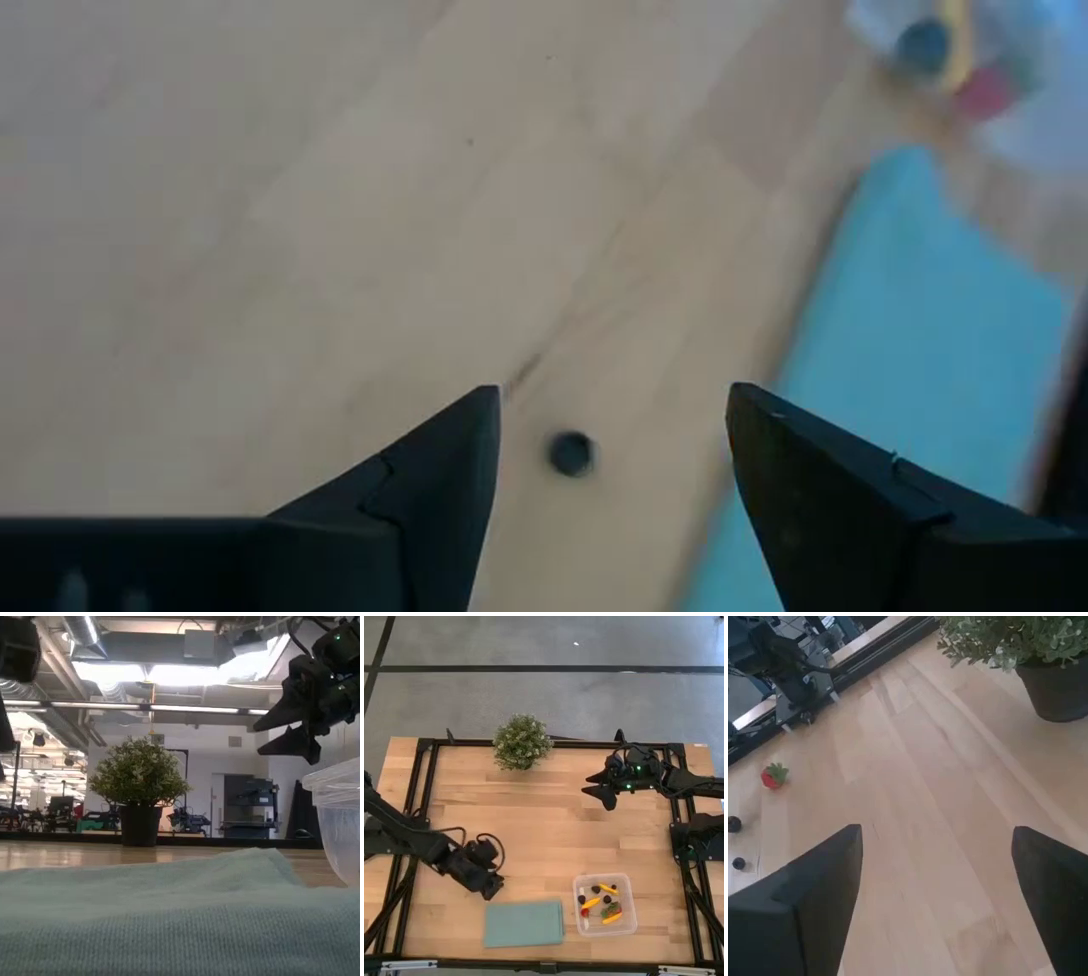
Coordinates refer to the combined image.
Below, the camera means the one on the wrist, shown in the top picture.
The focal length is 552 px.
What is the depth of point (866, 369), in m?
0.245
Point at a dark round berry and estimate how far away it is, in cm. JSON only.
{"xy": [570, 451], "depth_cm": 19.9}
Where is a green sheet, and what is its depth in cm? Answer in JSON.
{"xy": [918, 341], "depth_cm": 25.5}
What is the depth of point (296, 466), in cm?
17.3
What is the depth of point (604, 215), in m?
0.224
